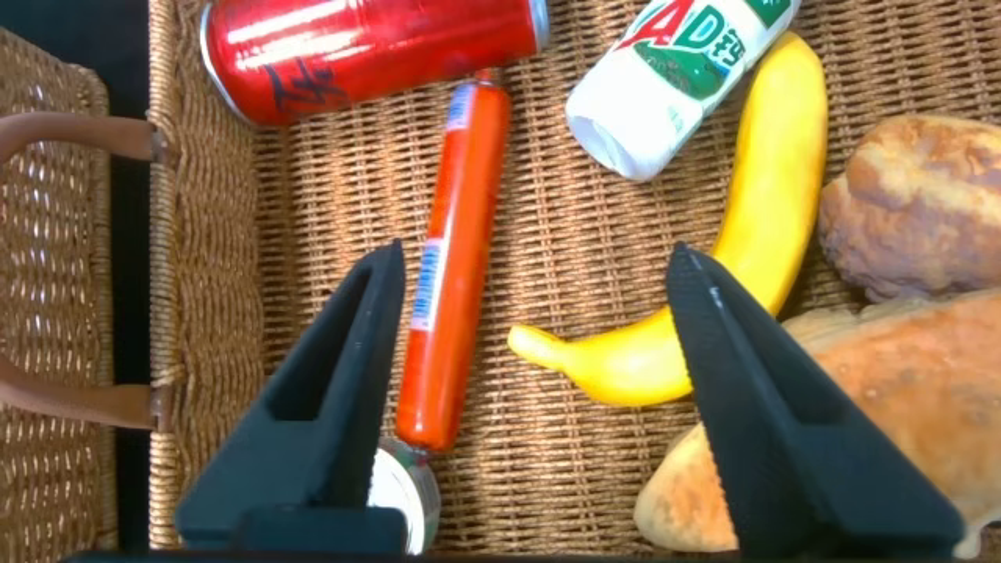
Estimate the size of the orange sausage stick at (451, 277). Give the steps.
Actual size ≈ 17.2 cm
Opposite edges: (422, 448), (487, 75)
Size in the image = √((487 − 422)² + (448 − 75)²) = 379 px
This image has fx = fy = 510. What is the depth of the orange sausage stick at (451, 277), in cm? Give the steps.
Distance from the camera = focal length × actual size ÷ size in the image = 510 × 17.2 ÷ 379 = 23.1 cm
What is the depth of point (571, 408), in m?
0.23
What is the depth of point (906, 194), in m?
0.17
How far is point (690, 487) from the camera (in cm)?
19.1
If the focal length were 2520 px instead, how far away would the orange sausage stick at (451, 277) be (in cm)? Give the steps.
Distance from the camera = focal length × actual size ÷ size in the image = 2520 × 17.2 ÷ 379 = 114.4 cm
